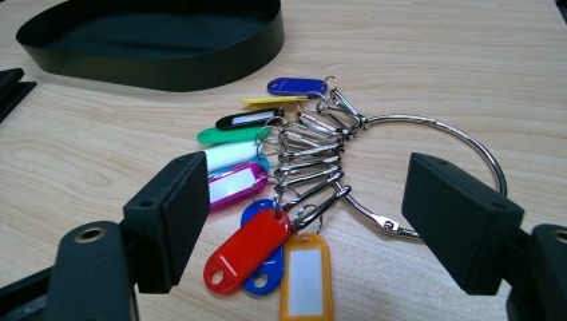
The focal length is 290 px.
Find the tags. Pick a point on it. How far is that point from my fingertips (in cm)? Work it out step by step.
Where the fingertips would meet: pixel (305, 182), depth ≈ 11.2 cm
Tags: pixel (248, 248), depth ≈ 13.2 cm
Forward = object depth − fingertip depth = 13.2 − 11.2 = 2.0 cm
Right of the fingertips ≈ -2.5 cm
Down from the fingertips ≈ 3.1 cm
Total distance = √(forward² + right² + down²) = √(2.0² + (-2.5)² + 3.1²) = 4.5 cm
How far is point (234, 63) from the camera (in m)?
0.229
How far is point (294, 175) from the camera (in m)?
0.163
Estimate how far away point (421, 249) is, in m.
0.131
